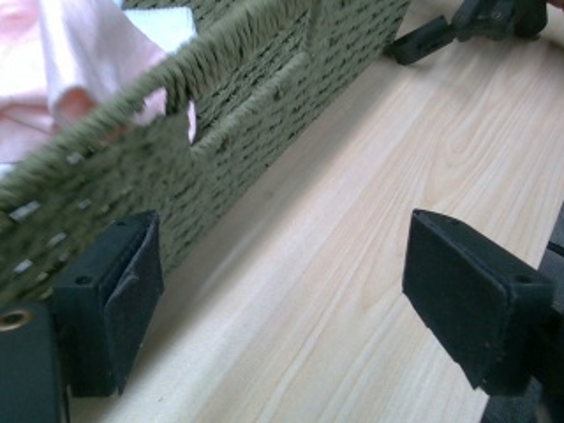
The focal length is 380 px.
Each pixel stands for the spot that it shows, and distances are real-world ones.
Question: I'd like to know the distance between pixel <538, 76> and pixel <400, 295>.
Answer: 23.6 cm.

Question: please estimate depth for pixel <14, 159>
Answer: 15.9 cm.

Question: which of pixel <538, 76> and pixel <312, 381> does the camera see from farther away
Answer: Pixel <538, 76>.

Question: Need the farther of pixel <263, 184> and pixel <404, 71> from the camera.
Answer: Pixel <404, 71>.

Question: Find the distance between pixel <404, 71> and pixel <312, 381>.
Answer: 23.5 cm.

